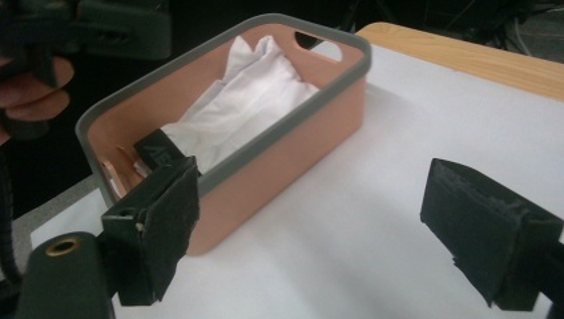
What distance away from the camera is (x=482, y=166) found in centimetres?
26.2

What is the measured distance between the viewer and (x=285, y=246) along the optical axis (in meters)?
0.25

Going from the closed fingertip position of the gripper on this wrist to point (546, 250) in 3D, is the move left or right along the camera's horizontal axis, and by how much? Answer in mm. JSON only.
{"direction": "right", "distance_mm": 48}

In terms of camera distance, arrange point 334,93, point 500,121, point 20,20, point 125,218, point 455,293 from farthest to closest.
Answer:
point 500,121
point 334,93
point 455,293
point 20,20
point 125,218

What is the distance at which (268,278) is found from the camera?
23.9 cm

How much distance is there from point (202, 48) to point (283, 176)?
197 mm

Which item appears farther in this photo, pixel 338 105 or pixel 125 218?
pixel 338 105

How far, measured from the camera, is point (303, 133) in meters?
0.26

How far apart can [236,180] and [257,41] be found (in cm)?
23.5

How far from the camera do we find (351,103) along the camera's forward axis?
284 mm

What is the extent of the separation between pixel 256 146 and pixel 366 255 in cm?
12.5

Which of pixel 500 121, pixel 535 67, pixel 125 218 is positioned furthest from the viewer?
pixel 535 67

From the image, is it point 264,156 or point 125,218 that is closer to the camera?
point 125,218

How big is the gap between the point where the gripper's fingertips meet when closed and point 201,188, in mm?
113

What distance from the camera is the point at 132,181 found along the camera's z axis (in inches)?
12.87

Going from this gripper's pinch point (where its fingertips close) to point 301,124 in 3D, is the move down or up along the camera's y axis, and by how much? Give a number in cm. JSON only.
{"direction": "up", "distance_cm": 3.5}

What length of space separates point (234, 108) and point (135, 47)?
0.20 metres

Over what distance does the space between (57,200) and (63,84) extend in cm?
119.1

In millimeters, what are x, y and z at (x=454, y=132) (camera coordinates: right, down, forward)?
(176, -27, 293)

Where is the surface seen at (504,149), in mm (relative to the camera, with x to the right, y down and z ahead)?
(208, -9, 267)

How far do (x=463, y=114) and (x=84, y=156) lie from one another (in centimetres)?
118.4

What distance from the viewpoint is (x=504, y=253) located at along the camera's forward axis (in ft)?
0.21

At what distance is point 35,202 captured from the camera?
3.508 feet

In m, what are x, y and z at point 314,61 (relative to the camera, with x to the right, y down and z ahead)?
(0.041, -0.120, 0.357)

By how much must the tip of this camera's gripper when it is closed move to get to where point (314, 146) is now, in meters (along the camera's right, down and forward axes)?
(0.023, -0.018, 0.171)

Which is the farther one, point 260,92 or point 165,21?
point 260,92

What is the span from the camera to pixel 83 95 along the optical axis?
92.4 cm
